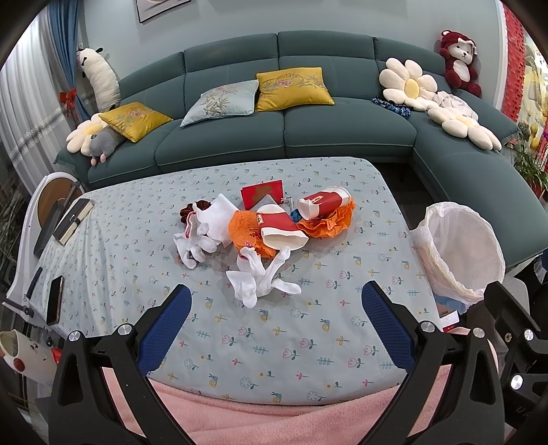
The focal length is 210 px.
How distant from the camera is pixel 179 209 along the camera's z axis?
0.508 metres

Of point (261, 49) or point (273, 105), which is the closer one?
point (273, 105)

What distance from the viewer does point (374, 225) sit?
1.334ft

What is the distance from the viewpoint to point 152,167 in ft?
3.306

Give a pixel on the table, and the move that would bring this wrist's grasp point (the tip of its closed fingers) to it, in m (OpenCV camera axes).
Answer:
[342, 342], offset (0.101, 0.144, 0.135)

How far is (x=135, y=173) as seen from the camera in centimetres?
101.6

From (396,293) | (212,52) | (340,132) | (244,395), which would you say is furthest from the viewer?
(212,52)

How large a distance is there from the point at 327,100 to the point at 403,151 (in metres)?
0.486

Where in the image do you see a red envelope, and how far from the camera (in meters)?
(261, 193), 0.466 meters

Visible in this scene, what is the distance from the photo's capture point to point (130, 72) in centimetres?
118.0

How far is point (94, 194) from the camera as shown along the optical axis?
652 mm

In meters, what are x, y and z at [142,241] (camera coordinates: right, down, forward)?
(-0.325, 0.048, 0.444)

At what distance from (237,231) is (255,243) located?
0.058 metres

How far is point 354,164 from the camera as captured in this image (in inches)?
22.15

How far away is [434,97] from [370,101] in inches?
23.11

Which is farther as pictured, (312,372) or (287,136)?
(287,136)

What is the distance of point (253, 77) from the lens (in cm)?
118.1

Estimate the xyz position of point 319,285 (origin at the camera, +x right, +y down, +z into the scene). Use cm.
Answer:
(7.4, 10.6, 33.5)

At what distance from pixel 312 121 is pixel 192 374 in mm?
1019
